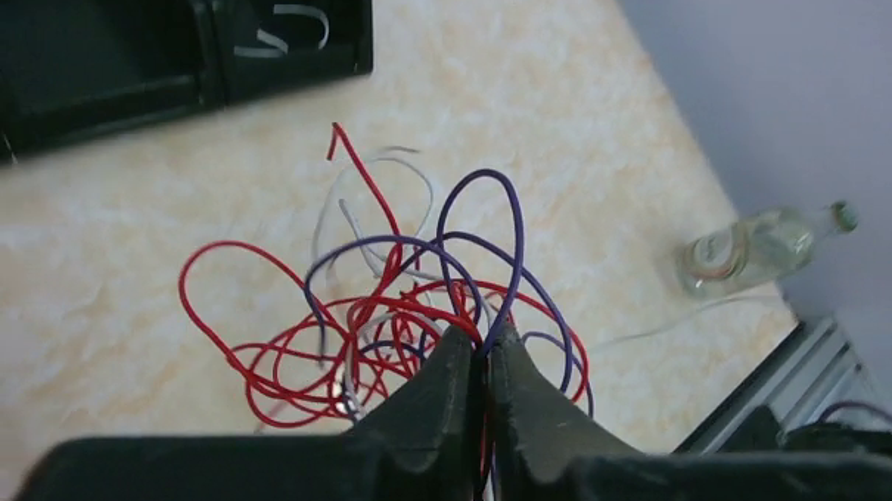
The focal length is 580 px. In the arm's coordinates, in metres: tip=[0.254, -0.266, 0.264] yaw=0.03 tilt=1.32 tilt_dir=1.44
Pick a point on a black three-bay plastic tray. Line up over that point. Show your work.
Black three-bay plastic tray: at (126, 34)
Spot straight below the gripper: (270, 435)
Error right in the image ≈ -0.134 m
Error up in the image ≈ 0.251 m
Image right, in the arm's axes = (cos(yaw), sin(yaw)) = (cos(0.03), sin(0.03)) = (1.000, 0.030)
Image up, in the arm's axes = (-sin(yaw), cos(yaw)) = (-0.030, 1.000)
Move = error right × image right + error up × image up = -0.134 × (1.000, 0.030) + 0.251 × (-0.030, 1.000) = (-0.142, 0.247) m
Goal = tip + move = (0.254, -0.266) + (-0.142, 0.247) = (0.112, -0.019) m
Distance to move = √((-0.142)² + 0.247²) = 0.285 m
Lined up before moving (within 0.02 m)? 0.285 ≥ 0.02, so no
